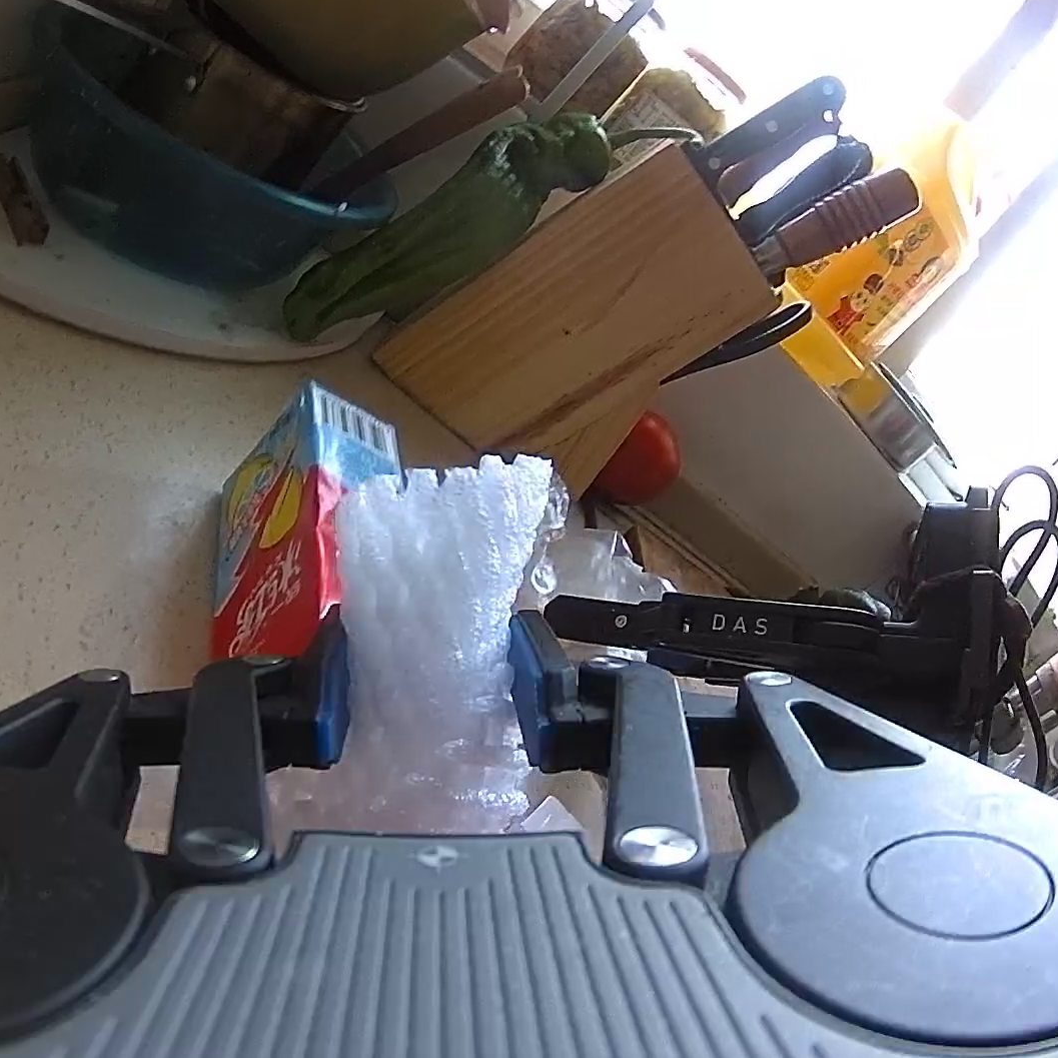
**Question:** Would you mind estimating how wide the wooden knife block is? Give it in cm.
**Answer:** 11.6

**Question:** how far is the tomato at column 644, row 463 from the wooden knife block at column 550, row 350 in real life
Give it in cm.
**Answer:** 12.4

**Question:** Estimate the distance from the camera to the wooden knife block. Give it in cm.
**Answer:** 41.5

